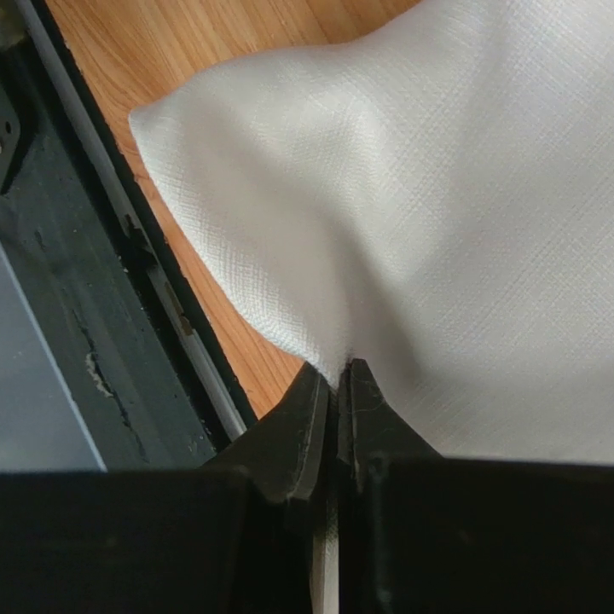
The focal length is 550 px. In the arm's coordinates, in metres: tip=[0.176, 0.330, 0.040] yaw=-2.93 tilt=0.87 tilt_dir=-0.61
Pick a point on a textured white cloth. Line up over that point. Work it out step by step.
Textured white cloth: at (531, 199)
Where the gripper would land: (388, 341)
Error right in the picture ≈ 0.044 m
Error up in the picture ≈ 0.046 m
Picture right, in the arm's axes = (cos(yaw), sin(yaw)) = (cos(-2.93), sin(-2.93)) = (-0.978, -0.210)
Picture up, in the arm's axes = (-sin(yaw), cos(yaw)) = (0.210, -0.978)
Move = error right × picture right + error up × picture up = 0.044 × (-0.978, -0.210) + 0.046 × (0.210, -0.978) = (-0.033, -0.054) m
Target = tip + move = (0.176, 0.330) + (-0.033, -0.054) = (0.143, 0.276) m
Distance to move = √((-0.033)² + (-0.054)²) = 0.063 m
Lined up before moving (within 0.02 m)? 0.063 ≥ 0.02, so no
